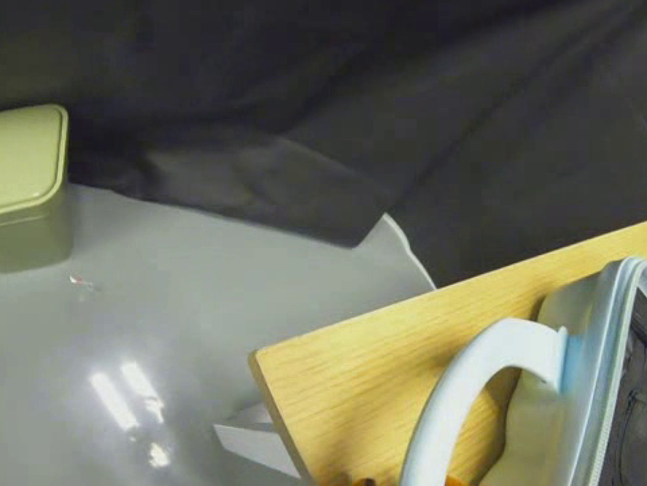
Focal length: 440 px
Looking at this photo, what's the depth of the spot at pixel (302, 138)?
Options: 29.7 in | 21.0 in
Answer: 29.7 in
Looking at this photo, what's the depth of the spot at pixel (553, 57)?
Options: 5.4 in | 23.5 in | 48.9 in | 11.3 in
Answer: 23.5 in
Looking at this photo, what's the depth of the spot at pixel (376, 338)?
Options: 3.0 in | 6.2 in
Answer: 6.2 in
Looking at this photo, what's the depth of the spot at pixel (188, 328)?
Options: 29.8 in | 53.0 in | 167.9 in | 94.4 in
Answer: 29.8 in
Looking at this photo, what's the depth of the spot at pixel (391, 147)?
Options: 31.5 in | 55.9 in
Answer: 31.5 in
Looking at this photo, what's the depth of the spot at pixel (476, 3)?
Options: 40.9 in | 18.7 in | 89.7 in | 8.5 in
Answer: 18.7 in
